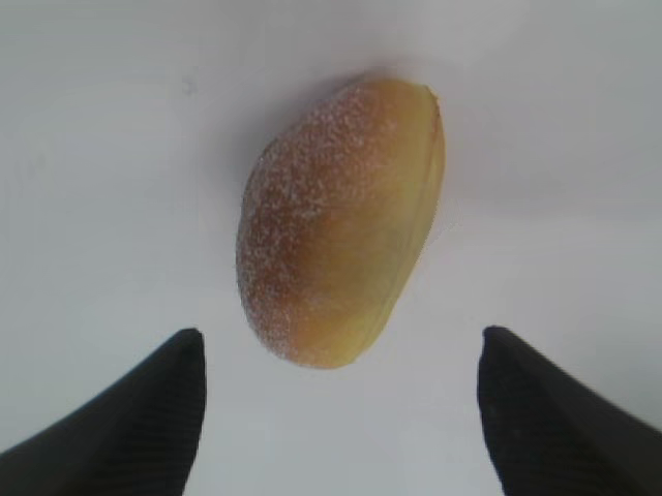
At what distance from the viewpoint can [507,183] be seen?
204mm

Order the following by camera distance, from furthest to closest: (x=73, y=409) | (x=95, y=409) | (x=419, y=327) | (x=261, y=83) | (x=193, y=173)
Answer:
(x=73, y=409) → (x=419, y=327) → (x=193, y=173) → (x=261, y=83) → (x=95, y=409)

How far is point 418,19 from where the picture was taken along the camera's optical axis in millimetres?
177

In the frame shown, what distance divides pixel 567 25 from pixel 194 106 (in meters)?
0.138

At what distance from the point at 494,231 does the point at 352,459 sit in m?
0.168

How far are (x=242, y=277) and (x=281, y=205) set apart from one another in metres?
0.034

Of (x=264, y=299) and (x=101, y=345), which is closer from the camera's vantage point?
(x=264, y=299)

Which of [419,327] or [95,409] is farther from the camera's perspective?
[419,327]

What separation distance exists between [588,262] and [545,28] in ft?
0.328

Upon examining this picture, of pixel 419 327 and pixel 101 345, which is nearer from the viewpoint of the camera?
pixel 419 327

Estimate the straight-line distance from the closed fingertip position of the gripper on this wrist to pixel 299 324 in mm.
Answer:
52

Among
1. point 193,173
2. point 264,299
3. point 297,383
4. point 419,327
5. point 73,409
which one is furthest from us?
point 73,409

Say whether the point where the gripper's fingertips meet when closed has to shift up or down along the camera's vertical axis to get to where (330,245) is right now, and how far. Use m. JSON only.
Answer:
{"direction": "up", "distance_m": 0.027}

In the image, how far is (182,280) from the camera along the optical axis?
24.6 centimetres

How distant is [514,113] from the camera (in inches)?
7.46

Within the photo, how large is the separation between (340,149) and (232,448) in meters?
0.228

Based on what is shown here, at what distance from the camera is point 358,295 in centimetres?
16.8

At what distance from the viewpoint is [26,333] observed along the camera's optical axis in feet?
0.906

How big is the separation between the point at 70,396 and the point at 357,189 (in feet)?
0.795

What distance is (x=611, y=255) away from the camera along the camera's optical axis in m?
0.214

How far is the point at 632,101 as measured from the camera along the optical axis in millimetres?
183

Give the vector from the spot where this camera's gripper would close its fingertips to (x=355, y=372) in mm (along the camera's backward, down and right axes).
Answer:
(-144, 42, 10)

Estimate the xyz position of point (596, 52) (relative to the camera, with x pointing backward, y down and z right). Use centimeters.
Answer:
(-17.7, -6.2, 9.1)

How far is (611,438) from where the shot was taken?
0.074m

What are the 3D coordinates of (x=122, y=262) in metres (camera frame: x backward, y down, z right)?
(-0.245, 0.015, -0.100)

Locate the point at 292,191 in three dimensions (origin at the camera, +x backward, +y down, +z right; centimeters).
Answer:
(-15.8, -1.2, -1.2)

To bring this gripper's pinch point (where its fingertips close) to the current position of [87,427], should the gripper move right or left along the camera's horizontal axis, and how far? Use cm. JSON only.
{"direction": "left", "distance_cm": 4.0}
